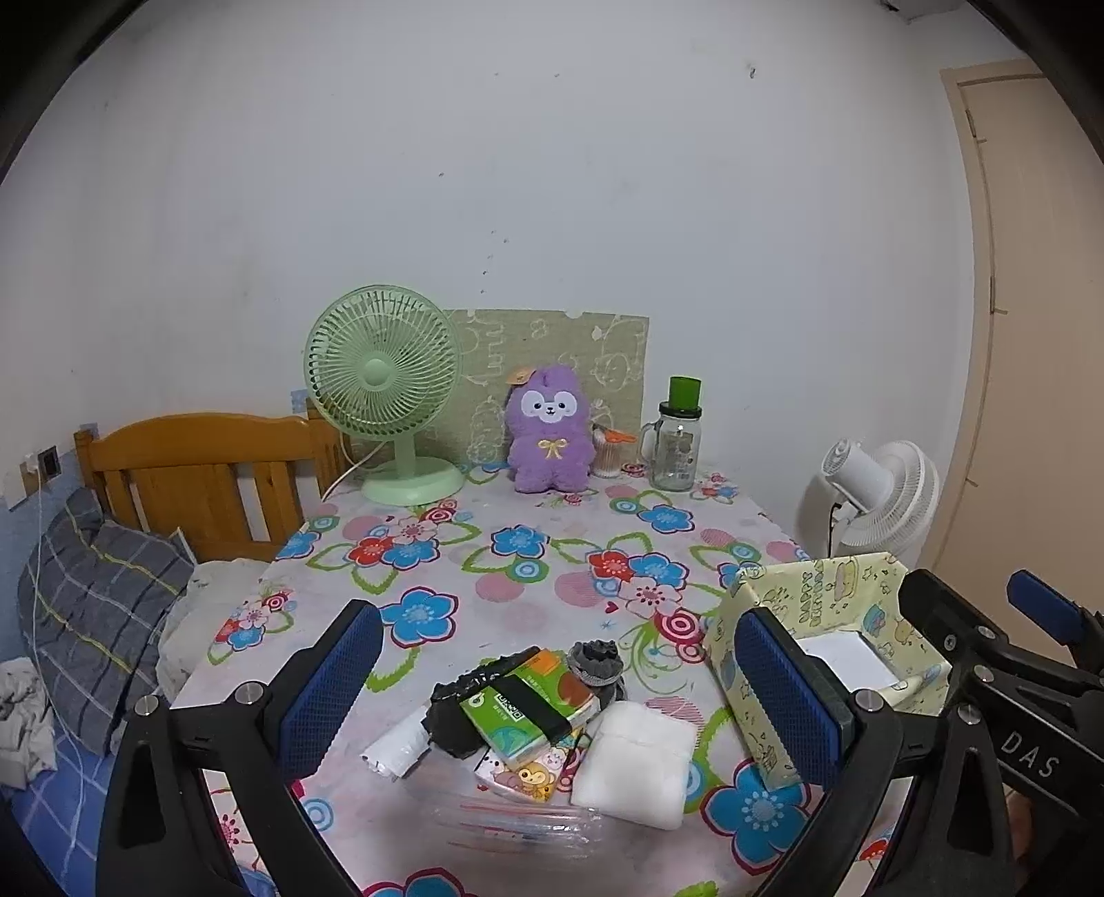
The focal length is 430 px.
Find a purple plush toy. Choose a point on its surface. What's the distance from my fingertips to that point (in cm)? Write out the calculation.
Where the fingertips would meet: pixel (555, 593), depth ≈ 13.1 cm
Purple plush toy: pixel (550, 409), depth ≈ 68.2 cm
Ahead = object depth - fingertip depth = 68.2 - 13.1 = 55.1 cm
Right of the fingertips ≈ -1.0 cm
Down from the fingertips ≈ -15.3 cm
Total distance = √(ahead² + right² + down²) = √(55.1² + (-1.0)² + (-15.3)²) = 57.2 cm
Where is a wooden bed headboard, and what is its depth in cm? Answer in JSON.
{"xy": [201, 499], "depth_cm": 72.0}
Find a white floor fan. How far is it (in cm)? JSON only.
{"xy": [887, 490], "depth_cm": 69.0}
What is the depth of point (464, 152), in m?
0.577
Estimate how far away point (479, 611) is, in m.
0.407
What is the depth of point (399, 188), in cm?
59.1
